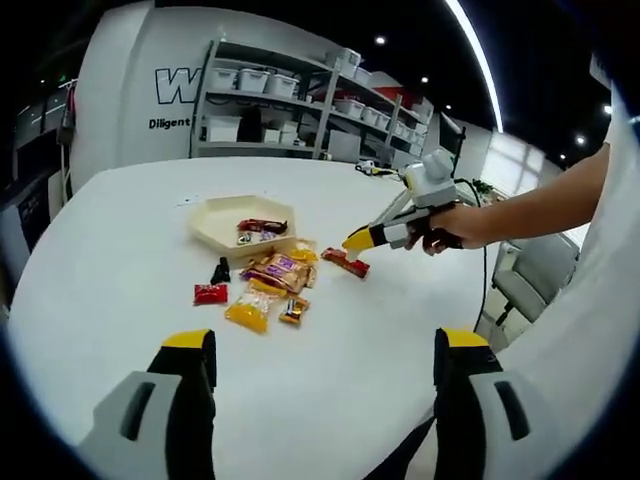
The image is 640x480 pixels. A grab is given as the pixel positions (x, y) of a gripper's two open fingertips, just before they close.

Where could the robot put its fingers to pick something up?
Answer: [[187, 295], [234, 290]]

